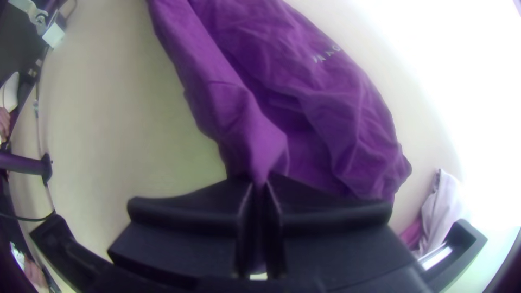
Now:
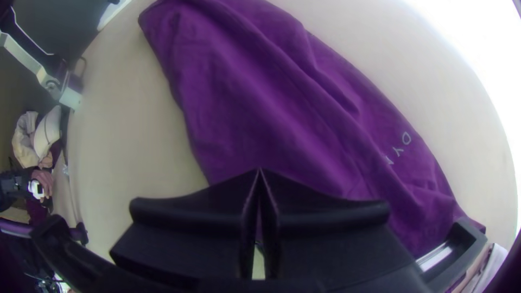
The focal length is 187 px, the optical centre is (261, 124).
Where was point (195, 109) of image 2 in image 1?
[201, 17]
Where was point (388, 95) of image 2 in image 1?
[327, 34]
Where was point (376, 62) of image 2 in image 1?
[320, 16]
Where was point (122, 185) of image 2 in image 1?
[108, 90]
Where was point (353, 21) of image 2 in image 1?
out of view
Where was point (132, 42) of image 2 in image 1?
out of view
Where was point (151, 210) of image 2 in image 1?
on the gripper
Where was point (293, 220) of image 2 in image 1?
on the gripper
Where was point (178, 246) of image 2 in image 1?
on the gripper
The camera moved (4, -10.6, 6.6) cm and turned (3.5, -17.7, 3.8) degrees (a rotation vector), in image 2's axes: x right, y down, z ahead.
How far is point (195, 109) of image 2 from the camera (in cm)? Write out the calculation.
Same point in image 1: (201, 17)
Lens distortion: too large to triangulate
Depth ≈ 15.7 cm
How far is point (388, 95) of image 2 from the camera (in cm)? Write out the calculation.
Same point in image 1: (327, 34)
Lens distortion: too large to triangulate
Depth ≈ 15.6 cm
